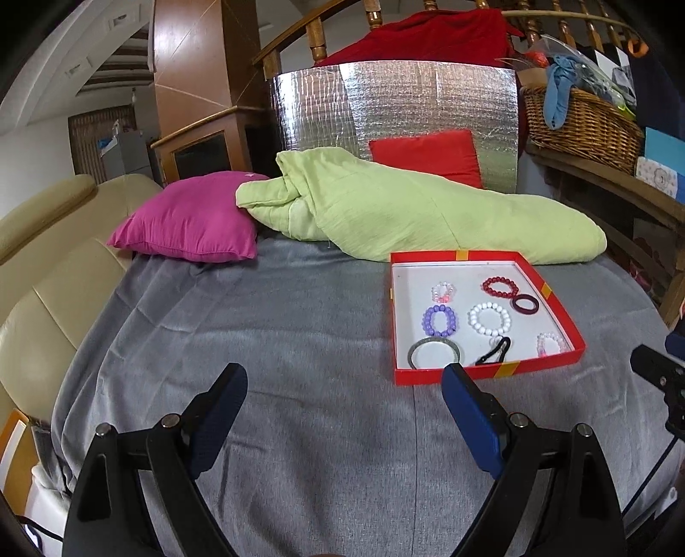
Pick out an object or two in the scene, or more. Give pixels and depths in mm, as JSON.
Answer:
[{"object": "grey bedspread", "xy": [266, 343], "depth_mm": 368}, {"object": "red tray", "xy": [488, 372], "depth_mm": 255}]

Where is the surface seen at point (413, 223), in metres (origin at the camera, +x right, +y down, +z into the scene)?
(0.136, -0.135, 0.475)

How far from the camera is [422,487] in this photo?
183mm

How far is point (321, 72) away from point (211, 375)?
106.7 centimetres

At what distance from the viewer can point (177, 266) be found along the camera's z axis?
21.28 inches

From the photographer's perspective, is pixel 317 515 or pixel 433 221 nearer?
pixel 317 515

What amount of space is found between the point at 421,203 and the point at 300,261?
0.287m

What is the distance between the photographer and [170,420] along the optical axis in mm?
66

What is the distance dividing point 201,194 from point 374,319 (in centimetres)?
52.6

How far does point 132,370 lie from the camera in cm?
34.2

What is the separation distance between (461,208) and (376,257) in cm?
20.0

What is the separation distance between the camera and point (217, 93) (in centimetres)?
66.7

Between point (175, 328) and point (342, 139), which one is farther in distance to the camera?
point (342, 139)

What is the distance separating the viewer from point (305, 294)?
0.461 meters

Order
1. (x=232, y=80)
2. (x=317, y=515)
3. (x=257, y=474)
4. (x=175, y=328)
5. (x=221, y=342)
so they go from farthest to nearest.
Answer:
1. (x=232, y=80)
2. (x=175, y=328)
3. (x=221, y=342)
4. (x=257, y=474)
5. (x=317, y=515)

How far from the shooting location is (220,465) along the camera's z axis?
0.218 m

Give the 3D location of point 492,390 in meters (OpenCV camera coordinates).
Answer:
(0.170, 0.109, 0.248)

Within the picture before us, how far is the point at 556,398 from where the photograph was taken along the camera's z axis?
21.2 centimetres
